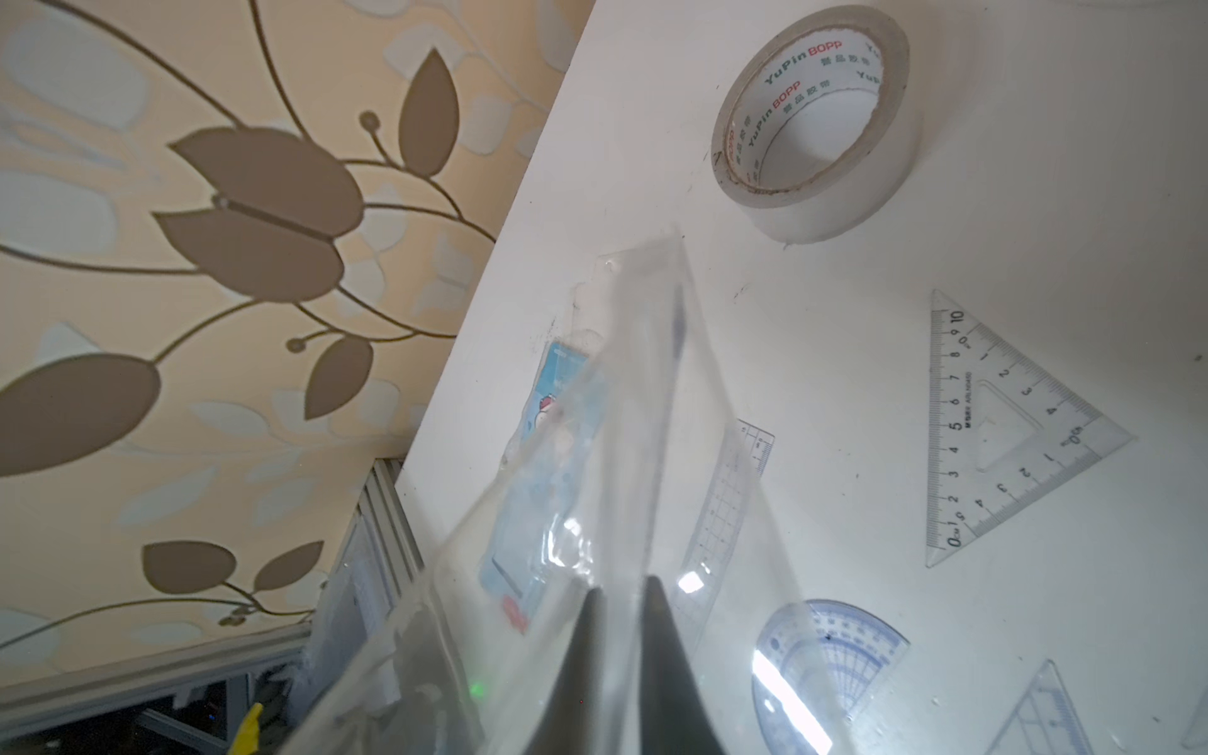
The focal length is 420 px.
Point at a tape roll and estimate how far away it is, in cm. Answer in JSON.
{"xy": [811, 158], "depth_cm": 24.5}
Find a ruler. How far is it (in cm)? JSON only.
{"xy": [1017, 433], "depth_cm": 17.5}
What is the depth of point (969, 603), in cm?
17.6
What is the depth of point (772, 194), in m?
0.217
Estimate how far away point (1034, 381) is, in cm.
17.4
